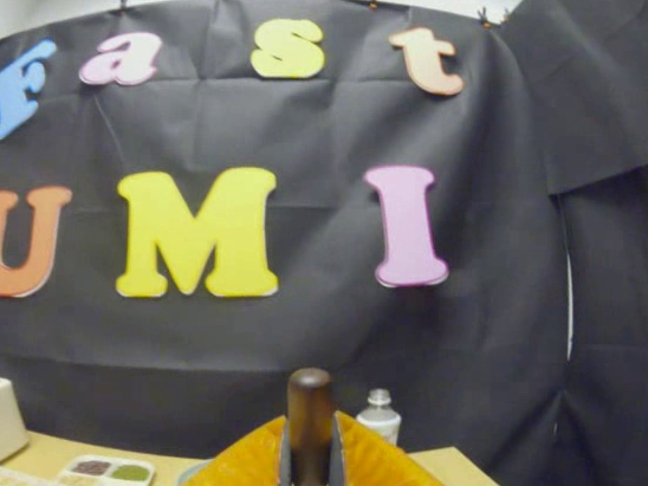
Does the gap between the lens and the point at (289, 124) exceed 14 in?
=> yes
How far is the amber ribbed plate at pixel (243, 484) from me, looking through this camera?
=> 7.9 cm
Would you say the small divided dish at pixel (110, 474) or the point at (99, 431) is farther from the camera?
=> the point at (99, 431)
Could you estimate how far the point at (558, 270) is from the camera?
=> 83.8 cm
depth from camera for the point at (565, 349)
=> 80.4 cm
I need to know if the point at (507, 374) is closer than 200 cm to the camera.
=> yes
